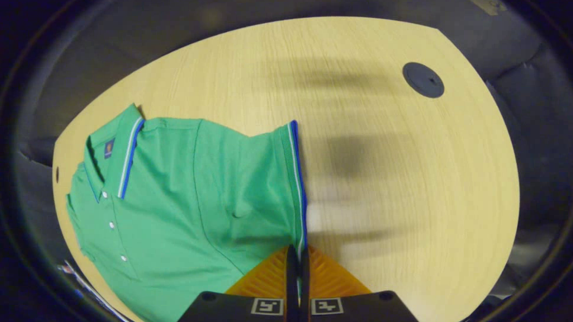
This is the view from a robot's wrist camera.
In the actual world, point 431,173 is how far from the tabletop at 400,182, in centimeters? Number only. 3.4
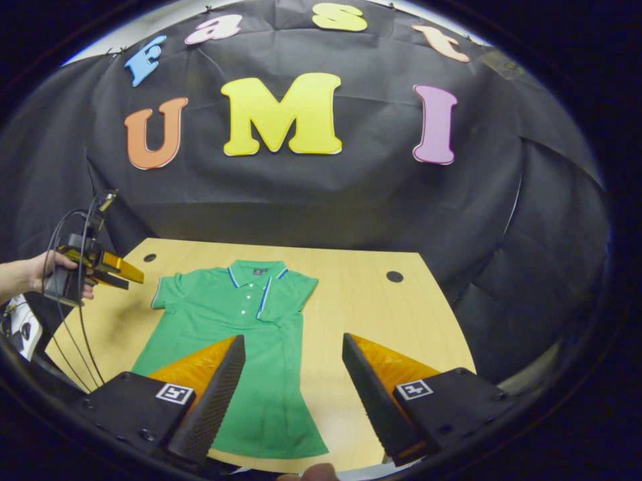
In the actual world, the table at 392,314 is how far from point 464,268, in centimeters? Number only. 52.4
